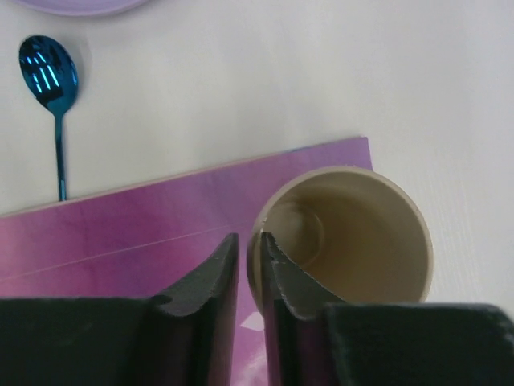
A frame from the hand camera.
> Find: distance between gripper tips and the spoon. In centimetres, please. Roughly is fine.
20
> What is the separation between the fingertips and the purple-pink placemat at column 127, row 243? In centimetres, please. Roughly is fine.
15
